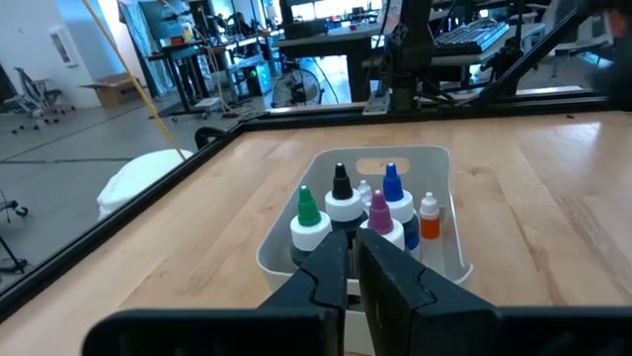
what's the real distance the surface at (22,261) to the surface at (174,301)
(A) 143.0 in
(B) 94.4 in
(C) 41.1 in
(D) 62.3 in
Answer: B
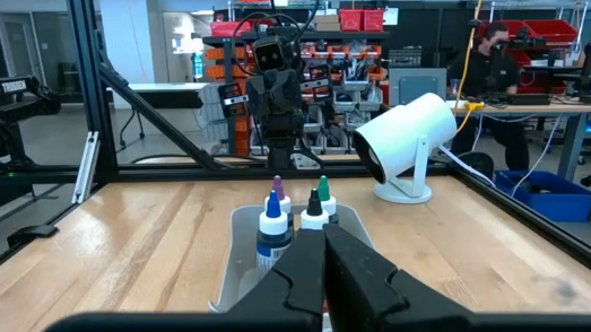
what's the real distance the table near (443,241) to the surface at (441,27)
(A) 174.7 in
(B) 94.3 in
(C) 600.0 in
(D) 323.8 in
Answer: A
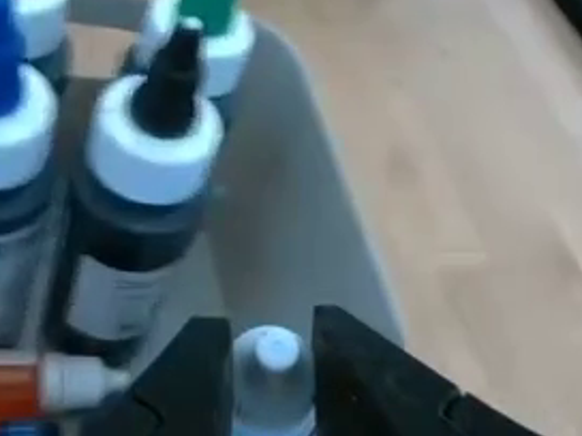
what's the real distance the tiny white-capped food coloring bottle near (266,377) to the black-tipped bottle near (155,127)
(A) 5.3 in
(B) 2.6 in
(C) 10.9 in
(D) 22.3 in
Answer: B
